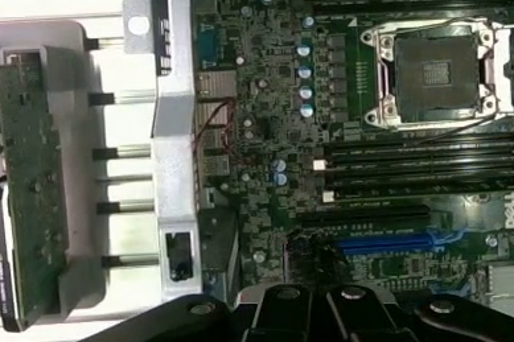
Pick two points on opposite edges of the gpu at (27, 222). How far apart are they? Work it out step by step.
True size ≈ 16.3 cm
Endpoints: (13, 52), (36, 321)
Size in pixels = √((36 − 13)² + (321 − 52)²) = 270 px
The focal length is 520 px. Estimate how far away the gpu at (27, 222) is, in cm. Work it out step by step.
Distance from the camera = focal length × true size ÷ size in pixels = 520 × 16.3 ÷ 270 = 31.4 cm
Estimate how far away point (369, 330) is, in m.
0.09
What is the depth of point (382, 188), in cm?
36.1
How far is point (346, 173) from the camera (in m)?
0.36
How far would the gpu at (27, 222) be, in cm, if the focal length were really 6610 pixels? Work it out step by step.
Distance from the camera = focal length × true size ÷ size in pixels = 6610 × 16.3 ÷ 270 = 399.0 cm
